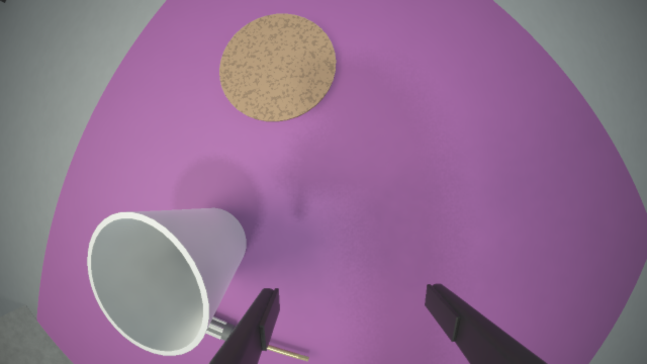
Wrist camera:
[request] What's the approach-axis offset to the coaster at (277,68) from the fingertips in mm? Leave out the unit.
[reply] 99
[request] What's the approach-axis offset to the cup from the fingertips in mm? Leave out the unit.
[reply] 51
[request] What's the approach-axis offset to the spot at (604,184) from the fingertips in mm? Leave out the unit.
[reply] 105
[request] What's the approach-axis offset to the spot at (306,229) from the fingertips in mm? Leave out the unit.
[reply] 104
